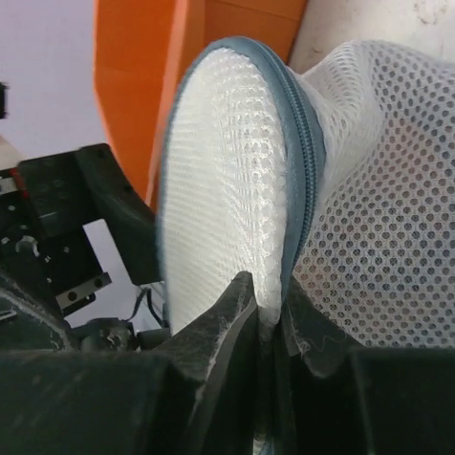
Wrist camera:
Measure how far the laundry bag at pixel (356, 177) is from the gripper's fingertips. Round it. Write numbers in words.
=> five centimetres
